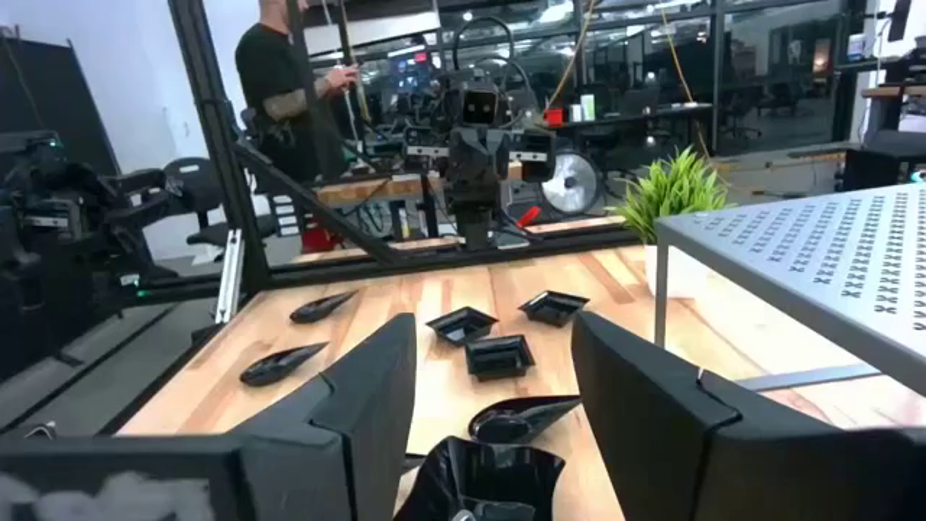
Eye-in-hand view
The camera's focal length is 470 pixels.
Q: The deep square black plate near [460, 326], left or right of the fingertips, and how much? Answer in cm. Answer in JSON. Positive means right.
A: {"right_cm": -1.1}
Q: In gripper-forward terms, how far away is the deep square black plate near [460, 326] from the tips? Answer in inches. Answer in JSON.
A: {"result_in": 14.8}
